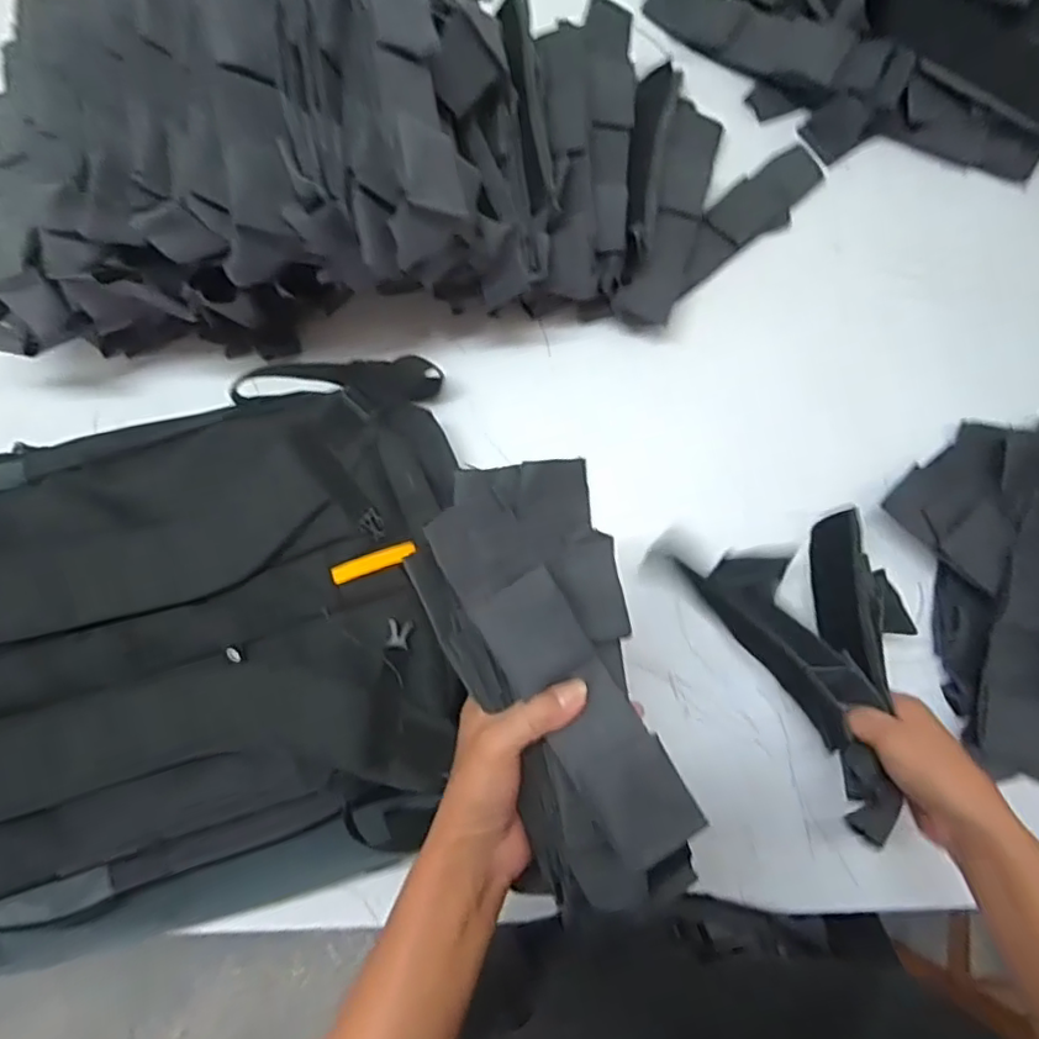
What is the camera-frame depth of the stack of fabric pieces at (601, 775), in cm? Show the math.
Opposite edges: (477, 469), (636, 909)
Real span parallel to the image plane ≈ 23.7 cm
Span in the image = √((636 − 477)² + (909 − 469)²) = 468 px
Focal length ≈ 710 px
Distance = focal length × real span / span in the image = 710 × 23.7 / 468 = 36.0 cm
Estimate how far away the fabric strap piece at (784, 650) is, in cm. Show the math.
Opposite edges: (659, 541), (880, 847)
Real span parallel to the image plane ≈ 26.8 cm
Span in the image = √((880 − 659)² + (847 − 541)²) = 377 px
Distance = focal length × real span / span in the image = 710 × 26.8 / 377 = 50.5 cm
